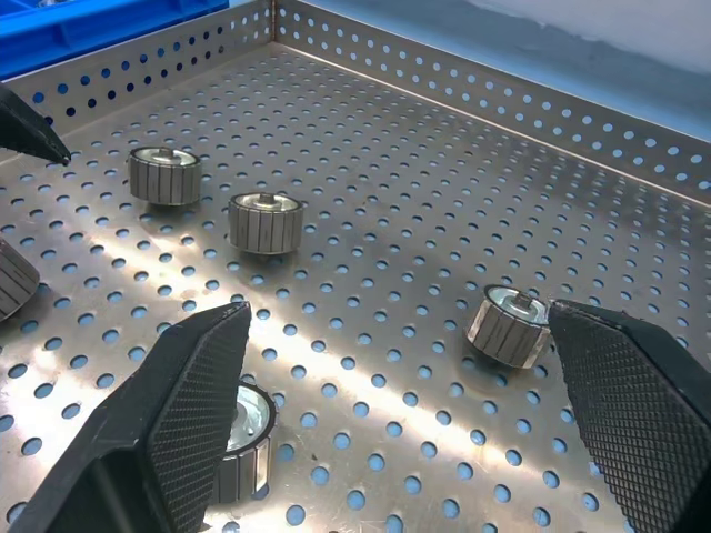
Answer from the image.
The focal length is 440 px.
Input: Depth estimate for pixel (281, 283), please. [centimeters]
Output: 23.6 centimeters.
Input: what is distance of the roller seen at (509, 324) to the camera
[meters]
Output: 0.193 meters.
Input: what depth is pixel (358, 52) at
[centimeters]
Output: 42.4 centimeters.
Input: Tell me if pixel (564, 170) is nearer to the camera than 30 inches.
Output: Yes.
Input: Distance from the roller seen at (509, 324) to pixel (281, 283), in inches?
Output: 4.6 inches.
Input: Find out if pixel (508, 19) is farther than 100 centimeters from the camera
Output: No.
